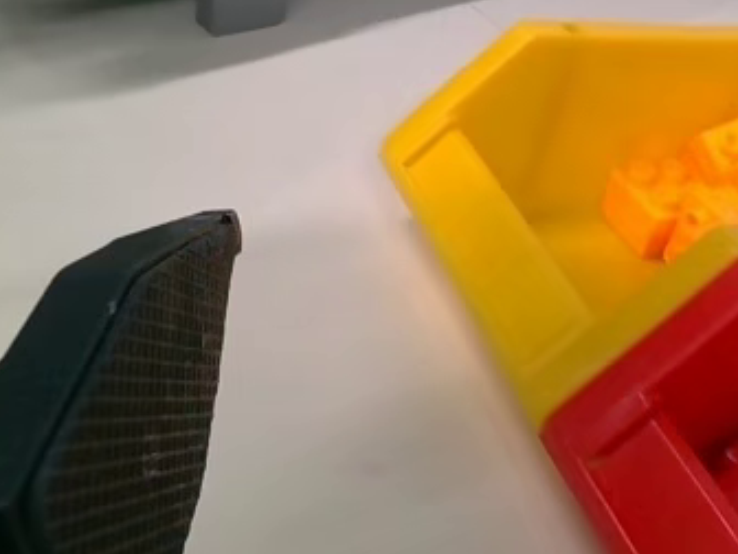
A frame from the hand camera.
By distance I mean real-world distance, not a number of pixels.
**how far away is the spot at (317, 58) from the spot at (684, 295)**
9.3 inches

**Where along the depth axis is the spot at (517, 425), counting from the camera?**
9.6 inches

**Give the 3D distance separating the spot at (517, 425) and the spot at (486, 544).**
1.5 inches

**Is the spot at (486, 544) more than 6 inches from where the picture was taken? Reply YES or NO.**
YES

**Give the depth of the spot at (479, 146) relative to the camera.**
11.0 inches

